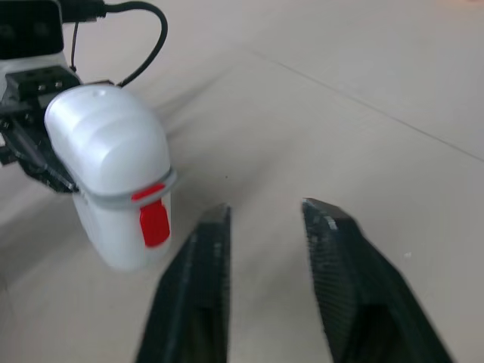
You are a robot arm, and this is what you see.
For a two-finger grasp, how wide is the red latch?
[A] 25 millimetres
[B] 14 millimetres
[B]

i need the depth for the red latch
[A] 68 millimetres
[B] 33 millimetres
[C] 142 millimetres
[C]

